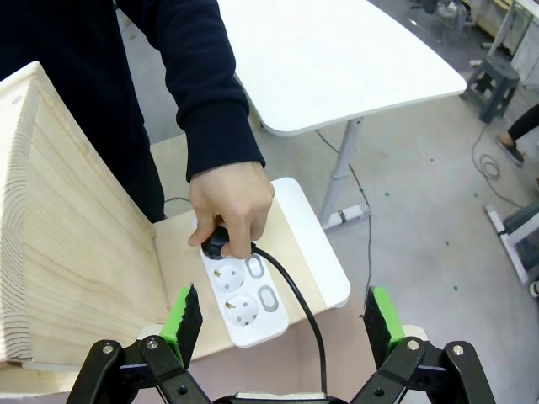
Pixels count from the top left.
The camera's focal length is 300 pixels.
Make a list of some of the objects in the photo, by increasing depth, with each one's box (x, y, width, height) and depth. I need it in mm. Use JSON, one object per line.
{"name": "wooden box", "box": [0, 62, 373, 334], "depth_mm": 178}
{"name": "white power strip", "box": [200, 249, 89, 99], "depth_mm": 324}
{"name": "white table", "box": [0, 178, 376, 226], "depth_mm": 379}
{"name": "white table", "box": [219, 0, 247, 228], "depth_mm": 686}
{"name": "gray plastic stool", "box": [463, 56, 57, 68], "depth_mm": 1822}

